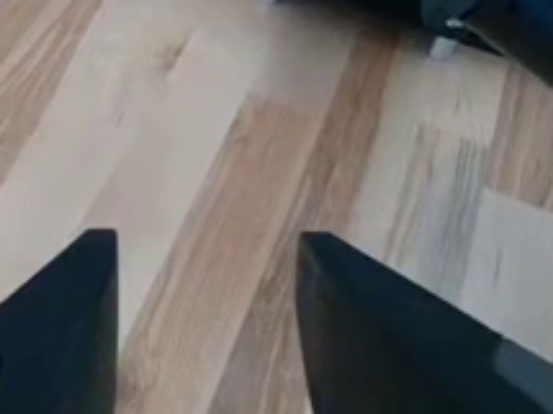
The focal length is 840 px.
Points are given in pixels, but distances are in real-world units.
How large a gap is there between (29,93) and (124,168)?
0.229 ft

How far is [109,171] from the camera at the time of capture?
41.2 centimetres

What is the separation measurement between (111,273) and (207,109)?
0.36m

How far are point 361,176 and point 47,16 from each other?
0.20 m

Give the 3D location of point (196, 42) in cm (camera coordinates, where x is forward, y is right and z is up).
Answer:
(47.7, -4.7, 9.5)

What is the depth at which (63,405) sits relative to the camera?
0.07m

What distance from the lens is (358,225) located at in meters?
0.42

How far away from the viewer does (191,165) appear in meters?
0.42

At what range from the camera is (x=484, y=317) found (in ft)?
1.35

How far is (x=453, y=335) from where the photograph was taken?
0.08 meters

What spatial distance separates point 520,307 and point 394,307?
350mm

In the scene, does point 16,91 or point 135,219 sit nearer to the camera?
point 135,219

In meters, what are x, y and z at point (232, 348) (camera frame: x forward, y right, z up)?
(0.372, -0.021, -0.061)

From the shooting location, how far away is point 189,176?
0.42 metres

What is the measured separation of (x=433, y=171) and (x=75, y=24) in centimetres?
21.4

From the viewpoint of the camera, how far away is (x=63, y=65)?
0.45m

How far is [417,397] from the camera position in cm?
7.3

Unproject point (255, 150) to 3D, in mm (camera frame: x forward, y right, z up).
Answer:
(440, -12, 30)

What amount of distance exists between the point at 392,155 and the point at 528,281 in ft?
0.29
